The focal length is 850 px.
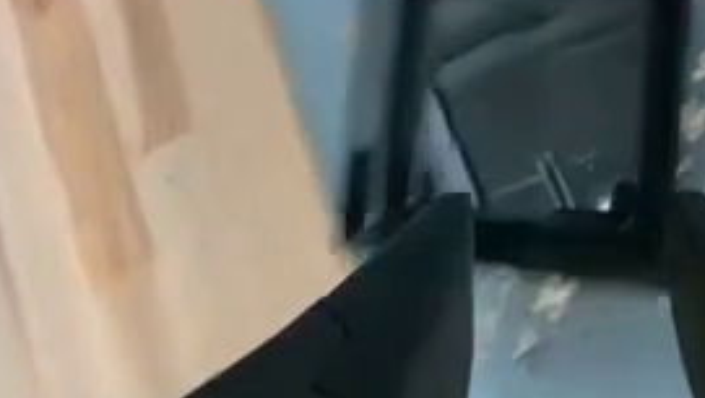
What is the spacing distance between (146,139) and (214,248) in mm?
65

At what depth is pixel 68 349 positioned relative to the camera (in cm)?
45.0

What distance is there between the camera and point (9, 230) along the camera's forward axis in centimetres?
46.9

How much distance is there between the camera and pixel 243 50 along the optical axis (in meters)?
0.402

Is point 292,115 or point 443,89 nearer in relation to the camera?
point 443,89

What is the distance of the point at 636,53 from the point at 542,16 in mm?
18

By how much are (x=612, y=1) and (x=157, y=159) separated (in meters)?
0.315

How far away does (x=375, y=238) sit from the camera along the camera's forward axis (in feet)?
0.537

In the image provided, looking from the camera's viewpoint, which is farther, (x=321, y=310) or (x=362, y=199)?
(x=362, y=199)

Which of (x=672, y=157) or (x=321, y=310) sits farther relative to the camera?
(x=672, y=157)

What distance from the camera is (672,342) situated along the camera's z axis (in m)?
0.165

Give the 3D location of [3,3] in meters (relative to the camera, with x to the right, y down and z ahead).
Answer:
(-0.180, -0.104, 0.472)

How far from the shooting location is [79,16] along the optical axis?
0.448 meters

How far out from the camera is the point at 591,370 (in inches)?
6.79

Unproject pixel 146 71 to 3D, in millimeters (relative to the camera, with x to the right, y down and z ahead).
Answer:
(-97, -63, 427)

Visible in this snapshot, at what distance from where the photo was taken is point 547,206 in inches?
5.76

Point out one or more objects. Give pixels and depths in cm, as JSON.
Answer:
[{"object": "square plate", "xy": [529, 100], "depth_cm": 14.9}]

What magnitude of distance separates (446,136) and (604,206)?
0.033 metres
